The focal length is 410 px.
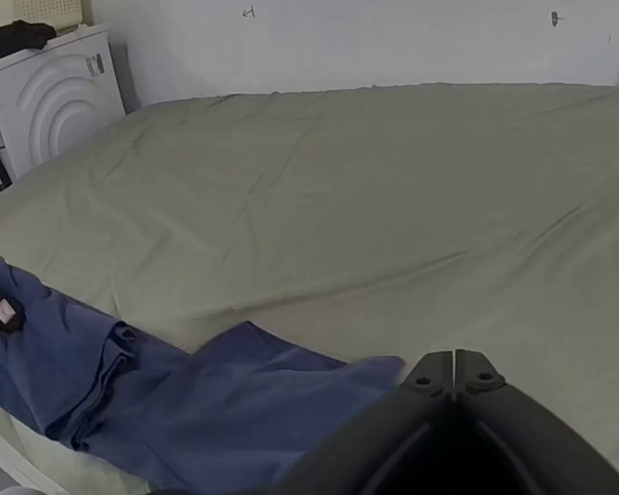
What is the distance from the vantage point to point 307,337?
15.03 inches

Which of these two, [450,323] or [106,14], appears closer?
[450,323]

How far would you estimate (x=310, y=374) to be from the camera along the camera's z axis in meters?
0.30

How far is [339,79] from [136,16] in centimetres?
90.9

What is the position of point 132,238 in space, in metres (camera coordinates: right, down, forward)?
(-0.272, -0.006, 0.609)

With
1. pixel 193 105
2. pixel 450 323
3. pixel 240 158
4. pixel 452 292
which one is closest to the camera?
pixel 450 323

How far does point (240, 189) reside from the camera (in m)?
0.66

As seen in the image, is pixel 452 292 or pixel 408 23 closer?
pixel 452 292

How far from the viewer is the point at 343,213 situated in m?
0.54

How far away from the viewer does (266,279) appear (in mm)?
463

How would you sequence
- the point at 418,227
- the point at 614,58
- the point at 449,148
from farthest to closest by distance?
the point at 614,58 > the point at 449,148 > the point at 418,227

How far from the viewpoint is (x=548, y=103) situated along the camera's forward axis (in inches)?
29.47

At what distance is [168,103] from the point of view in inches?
54.19

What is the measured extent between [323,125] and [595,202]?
590 millimetres

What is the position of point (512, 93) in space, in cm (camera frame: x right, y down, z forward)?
(47.8, -37.1, 85.2)

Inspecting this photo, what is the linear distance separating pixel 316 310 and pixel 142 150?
2.477ft

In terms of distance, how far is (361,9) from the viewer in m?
1.09

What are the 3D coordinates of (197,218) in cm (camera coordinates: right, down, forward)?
(-17.0, -3.9, 61.7)

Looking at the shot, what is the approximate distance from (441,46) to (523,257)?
91.6 cm

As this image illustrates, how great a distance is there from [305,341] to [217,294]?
0.438 feet

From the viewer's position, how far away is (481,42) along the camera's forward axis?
1008mm

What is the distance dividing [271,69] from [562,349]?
50.44 inches

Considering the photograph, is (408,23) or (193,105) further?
(193,105)
